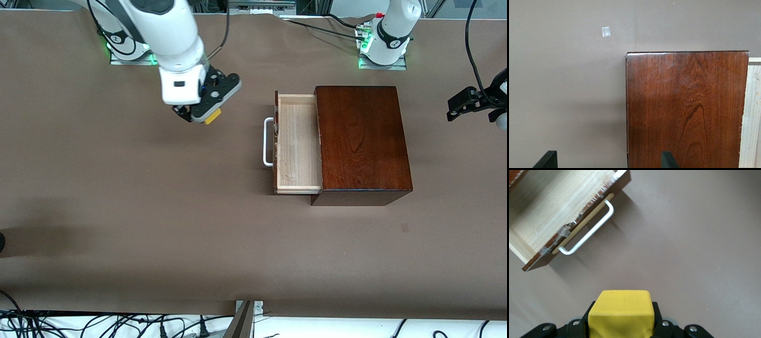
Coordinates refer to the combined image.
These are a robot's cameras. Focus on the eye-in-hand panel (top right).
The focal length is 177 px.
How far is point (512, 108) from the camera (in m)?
0.592
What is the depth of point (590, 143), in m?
0.612
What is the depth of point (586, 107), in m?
0.593
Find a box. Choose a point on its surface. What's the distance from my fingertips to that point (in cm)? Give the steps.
Where the fingertips would meet: at (609, 156), depth ≈ 16.4 cm
Box: at (685, 120), depth ≈ 38.7 cm
Forward = object depth - fingertip depth = 38.7 - 16.4 = 22.3 cm
Right of the fingertips ≈ 15.3 cm
Down from the fingertips ≈ 0.5 cm
Distance = sqrt(forward^2 + right^2 + down^2) = sqrt(22.3^2 + 15.3^2 + 0.5^2) = 27.0 cm
